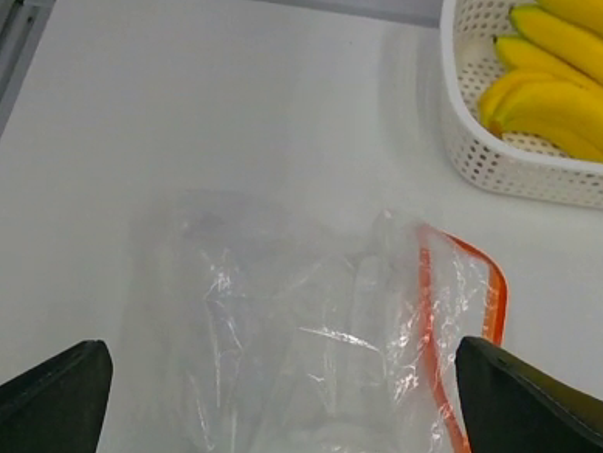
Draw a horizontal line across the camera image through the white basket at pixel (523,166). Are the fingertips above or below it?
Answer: below
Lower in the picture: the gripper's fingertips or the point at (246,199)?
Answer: the gripper's fingertips
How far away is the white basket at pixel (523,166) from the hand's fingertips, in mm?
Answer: about 440 mm
